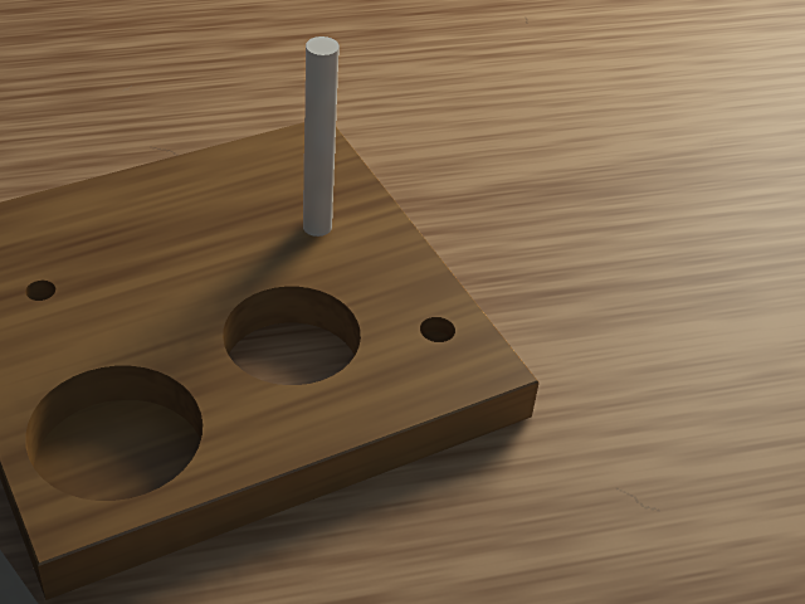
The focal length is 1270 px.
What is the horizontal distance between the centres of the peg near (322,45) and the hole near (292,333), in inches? 2
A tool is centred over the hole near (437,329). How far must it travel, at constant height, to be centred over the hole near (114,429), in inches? 4
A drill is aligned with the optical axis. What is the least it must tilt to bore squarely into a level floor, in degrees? 46
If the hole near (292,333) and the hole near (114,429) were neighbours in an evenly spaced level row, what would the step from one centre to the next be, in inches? 2
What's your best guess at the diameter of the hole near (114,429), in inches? 2
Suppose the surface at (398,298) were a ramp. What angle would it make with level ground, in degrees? 0
